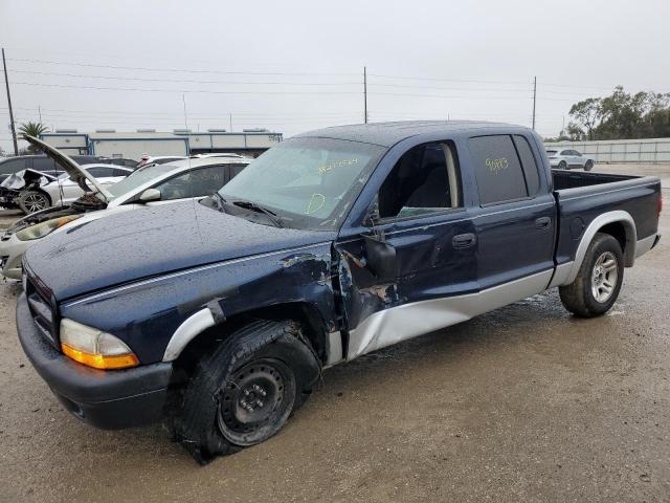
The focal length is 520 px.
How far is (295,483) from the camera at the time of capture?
2723 mm

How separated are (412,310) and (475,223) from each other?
819 mm

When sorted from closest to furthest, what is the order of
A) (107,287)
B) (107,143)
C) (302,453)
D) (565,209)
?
(107,287) → (302,453) → (565,209) → (107,143)

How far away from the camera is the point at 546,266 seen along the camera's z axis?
435cm

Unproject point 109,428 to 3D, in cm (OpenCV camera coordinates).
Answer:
(-109, 85, 254)

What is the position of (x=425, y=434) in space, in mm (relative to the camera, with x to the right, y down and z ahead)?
(546, 1101, 3164)

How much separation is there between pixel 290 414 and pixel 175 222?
4.64 ft

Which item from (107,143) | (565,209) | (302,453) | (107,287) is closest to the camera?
(107,287)

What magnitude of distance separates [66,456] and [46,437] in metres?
0.28

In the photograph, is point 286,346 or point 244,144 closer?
point 286,346

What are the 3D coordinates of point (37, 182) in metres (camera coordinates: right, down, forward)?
(-7.11, -1.64, 12.53)

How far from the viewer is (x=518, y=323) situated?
200 inches

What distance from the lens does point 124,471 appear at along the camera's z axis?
2.86m

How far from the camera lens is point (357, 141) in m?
3.70

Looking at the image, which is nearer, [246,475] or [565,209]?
[246,475]

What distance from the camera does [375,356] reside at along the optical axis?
4305 millimetres

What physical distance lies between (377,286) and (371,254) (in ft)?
0.77

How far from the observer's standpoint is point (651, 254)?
7910 millimetres

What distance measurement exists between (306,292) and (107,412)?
1.15 meters

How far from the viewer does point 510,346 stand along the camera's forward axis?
4.51m

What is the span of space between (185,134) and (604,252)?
53.0 metres

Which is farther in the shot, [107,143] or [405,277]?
[107,143]

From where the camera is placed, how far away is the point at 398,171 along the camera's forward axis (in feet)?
11.9
